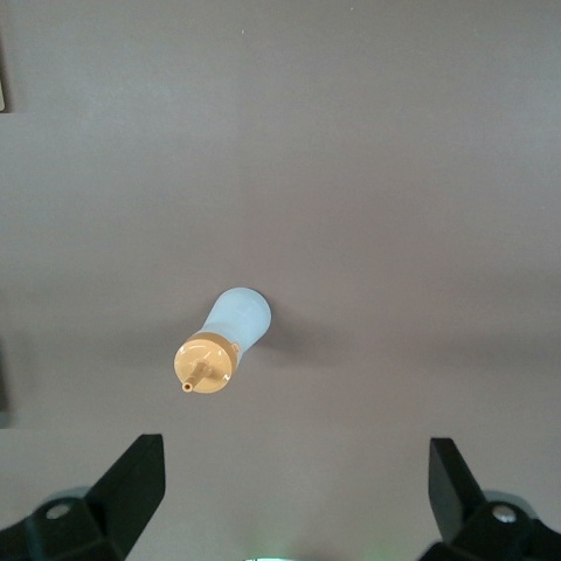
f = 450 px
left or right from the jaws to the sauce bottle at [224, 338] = left
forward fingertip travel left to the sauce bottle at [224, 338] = 9.9 in
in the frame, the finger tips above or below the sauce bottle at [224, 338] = below
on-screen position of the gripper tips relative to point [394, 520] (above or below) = above
